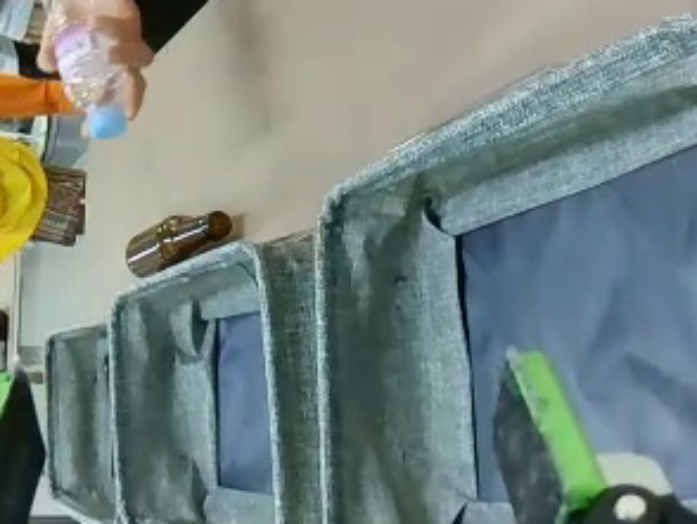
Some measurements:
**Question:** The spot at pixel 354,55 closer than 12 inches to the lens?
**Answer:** No.

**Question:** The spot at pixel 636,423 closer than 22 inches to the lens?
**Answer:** Yes.

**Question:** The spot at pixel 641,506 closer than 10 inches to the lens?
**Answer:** Yes.

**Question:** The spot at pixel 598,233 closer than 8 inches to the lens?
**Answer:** No.

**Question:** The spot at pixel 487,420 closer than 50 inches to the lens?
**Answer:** Yes.

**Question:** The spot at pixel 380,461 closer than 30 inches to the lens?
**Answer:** Yes.

